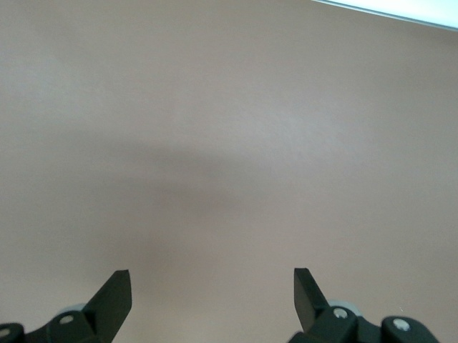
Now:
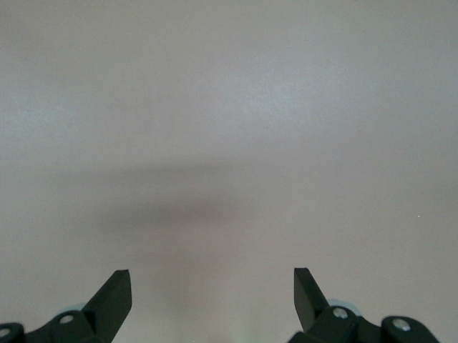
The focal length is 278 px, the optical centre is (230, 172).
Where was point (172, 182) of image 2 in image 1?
[170, 212]
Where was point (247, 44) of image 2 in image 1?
[278, 102]
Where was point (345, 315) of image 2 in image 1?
on the gripper
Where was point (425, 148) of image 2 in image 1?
[423, 245]
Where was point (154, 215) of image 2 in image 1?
[143, 239]
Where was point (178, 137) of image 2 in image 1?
[188, 171]
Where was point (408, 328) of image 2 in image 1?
on the gripper
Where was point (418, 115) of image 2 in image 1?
[425, 212]
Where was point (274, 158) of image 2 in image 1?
[275, 216]
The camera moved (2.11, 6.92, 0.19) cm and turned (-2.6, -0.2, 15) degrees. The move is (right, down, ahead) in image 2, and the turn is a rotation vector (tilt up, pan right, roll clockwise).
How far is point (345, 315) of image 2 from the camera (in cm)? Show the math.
Same point in image 1: it moves with the camera, so can't triangulate
Estimated depth ~ 10.2 cm
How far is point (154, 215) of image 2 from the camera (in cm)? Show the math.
Same point in image 1: (143, 239)
Lens distortion: small
With the camera's turn undone = (143, 239) rotated by (2.6, 0.2, -15) degrees = (163, 246)
Parallax in y = 246 - 215 = 31 px
Pixels from centre = 246 - 172 = 74 px
Depth = (focal length * move down - pixels from centre * move ahead) / parallax = (278 * 6.92 - 74 * 0.19) / 31 = (1923.76 - 14.06) / 31 = 1909.7 / 31 = 61.6 cm
